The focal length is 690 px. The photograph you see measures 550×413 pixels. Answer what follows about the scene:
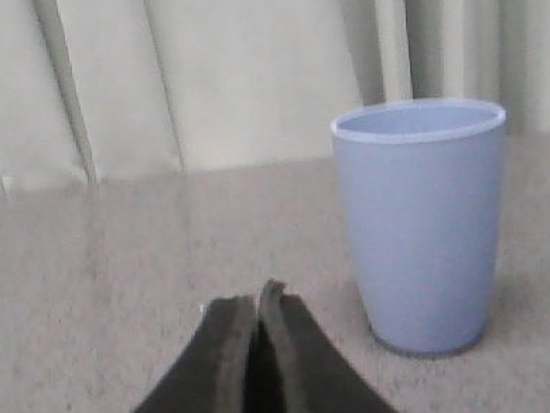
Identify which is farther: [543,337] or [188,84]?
[188,84]

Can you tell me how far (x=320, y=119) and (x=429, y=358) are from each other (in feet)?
1.275

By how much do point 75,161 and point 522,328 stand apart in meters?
0.477

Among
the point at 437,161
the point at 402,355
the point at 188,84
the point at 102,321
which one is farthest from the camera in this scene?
the point at 188,84

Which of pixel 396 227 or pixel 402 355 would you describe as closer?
pixel 396 227

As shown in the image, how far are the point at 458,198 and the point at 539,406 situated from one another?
0.089 metres

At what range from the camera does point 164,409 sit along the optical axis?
3.20 inches

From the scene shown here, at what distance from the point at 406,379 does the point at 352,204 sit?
0.267 feet

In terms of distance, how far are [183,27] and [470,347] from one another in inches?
17.55

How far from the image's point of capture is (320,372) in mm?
92

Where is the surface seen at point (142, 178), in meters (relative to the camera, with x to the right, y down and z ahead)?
(-0.134, -0.028, 0.696)

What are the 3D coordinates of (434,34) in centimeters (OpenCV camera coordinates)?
(15.9, -17.1, 69.1)

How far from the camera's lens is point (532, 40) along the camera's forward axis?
2.280 feet

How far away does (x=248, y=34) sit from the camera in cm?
65.8

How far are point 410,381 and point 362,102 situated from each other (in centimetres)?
42.0

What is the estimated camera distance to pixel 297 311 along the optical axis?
114mm

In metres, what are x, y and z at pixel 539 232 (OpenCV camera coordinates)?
(0.171, 0.017, 0.458)

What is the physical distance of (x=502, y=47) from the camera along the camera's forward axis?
715 millimetres

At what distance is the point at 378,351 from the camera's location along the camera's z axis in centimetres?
34.1

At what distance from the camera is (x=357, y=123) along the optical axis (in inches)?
13.75

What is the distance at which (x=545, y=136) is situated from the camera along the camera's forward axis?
68.7 cm

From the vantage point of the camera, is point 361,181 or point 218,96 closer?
point 361,181

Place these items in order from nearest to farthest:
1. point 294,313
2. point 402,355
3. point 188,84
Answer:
point 294,313 < point 402,355 < point 188,84
